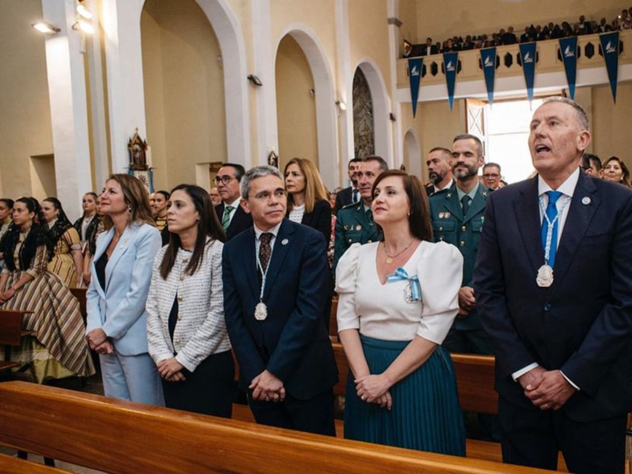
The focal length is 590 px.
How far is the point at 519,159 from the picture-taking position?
19.0 meters

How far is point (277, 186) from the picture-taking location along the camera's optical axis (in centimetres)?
247

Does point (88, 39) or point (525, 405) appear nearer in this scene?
point (525, 405)

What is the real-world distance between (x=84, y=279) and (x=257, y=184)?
3.79 m

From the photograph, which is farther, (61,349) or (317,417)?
(61,349)

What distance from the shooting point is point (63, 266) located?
5.45 meters

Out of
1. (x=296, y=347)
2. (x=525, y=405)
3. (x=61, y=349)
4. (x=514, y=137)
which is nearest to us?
(x=525, y=405)

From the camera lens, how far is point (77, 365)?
14.8ft

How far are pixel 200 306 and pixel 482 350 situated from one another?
1.45 m

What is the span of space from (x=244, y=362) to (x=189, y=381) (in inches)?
14.3

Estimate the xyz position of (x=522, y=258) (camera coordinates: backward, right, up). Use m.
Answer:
(-1.90, 0.66, -0.07)

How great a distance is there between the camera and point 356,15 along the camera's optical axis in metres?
14.1

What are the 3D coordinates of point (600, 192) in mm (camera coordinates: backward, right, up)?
(-1869, 898, 141)

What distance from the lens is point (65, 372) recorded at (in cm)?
452

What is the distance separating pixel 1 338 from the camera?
423 centimetres

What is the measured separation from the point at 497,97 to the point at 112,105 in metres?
14.2

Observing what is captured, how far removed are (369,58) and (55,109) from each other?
9.44 m

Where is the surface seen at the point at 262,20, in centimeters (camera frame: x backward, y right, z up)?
(-1002, -91, 367)

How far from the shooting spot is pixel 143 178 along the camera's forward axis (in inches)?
293

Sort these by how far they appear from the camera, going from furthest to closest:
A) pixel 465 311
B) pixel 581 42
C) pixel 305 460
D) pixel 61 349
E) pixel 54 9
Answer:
pixel 581 42, pixel 54 9, pixel 61 349, pixel 465 311, pixel 305 460

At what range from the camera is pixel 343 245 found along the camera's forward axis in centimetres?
341

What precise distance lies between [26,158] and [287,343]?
341 inches

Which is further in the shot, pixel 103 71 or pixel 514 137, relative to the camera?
pixel 514 137
